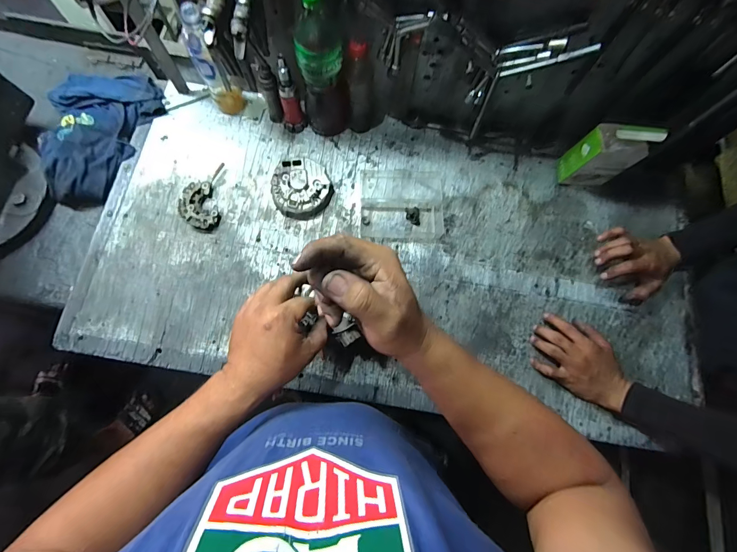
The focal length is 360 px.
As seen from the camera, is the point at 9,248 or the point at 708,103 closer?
the point at 708,103

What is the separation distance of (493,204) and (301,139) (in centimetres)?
41.5

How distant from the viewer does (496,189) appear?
2.398 feet

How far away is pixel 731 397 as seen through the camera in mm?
584

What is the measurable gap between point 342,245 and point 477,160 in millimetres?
558

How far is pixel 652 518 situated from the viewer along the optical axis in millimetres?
1222

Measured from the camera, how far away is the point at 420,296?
2.194ft

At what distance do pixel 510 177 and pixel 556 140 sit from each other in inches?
4.77

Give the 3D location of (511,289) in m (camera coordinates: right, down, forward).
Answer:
(0.269, 0.025, 0.676)

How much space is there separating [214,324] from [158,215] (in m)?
0.249

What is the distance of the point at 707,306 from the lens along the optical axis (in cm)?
64.0

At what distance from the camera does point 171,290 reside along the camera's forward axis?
0.654m

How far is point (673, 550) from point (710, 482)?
0.338 metres

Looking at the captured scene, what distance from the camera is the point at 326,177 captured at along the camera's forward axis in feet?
2.270

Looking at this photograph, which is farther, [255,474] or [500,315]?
[500,315]

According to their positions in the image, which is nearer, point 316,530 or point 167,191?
point 316,530

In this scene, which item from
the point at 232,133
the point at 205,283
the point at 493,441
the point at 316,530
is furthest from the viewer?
the point at 232,133

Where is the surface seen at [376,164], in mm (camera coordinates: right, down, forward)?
(17, -229, 736)

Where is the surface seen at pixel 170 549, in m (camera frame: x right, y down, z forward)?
(-0.128, 0.177, 0.232)

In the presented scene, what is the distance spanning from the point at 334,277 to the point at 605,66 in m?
0.587

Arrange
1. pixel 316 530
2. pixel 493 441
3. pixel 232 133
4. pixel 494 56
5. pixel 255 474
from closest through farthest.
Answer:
1. pixel 316 530
2. pixel 255 474
3. pixel 493 441
4. pixel 494 56
5. pixel 232 133

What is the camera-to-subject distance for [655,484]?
3.958ft

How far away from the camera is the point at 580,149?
25.97 inches
